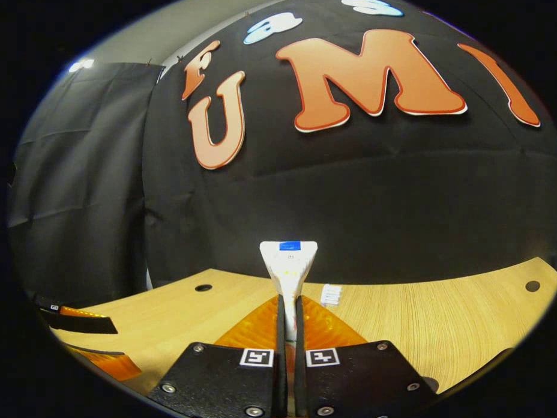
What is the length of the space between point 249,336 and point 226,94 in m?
0.608

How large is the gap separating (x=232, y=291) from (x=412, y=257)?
0.413m

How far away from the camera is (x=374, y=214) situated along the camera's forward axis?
1.056ft

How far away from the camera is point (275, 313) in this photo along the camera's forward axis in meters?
0.110

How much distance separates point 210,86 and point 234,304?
2.414 ft

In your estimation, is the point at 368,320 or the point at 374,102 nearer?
the point at 368,320

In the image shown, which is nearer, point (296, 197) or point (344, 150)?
point (344, 150)

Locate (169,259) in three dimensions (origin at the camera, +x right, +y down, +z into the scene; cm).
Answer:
(-43.9, 22.2, 65.5)

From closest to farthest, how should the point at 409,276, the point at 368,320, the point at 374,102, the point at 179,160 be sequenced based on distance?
the point at 368,320
the point at 374,102
the point at 409,276
the point at 179,160

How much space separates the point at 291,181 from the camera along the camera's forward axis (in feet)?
1.316

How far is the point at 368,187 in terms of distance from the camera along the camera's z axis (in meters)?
0.317

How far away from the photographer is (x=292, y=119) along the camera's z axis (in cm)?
36.7

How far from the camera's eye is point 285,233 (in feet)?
1.426

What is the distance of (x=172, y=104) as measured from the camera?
62.0 centimetres

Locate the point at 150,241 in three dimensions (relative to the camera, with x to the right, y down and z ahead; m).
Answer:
(-0.537, 0.145, 0.660)

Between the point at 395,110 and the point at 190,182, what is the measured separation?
632 mm

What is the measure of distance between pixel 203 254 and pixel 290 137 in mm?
535

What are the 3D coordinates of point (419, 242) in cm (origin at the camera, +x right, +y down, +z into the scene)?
(26.1, 7.0, 28.0)

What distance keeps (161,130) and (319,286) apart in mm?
866

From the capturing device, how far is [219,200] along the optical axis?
0.535 metres

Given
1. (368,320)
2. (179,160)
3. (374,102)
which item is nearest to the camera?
(368,320)

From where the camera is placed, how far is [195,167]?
584 mm
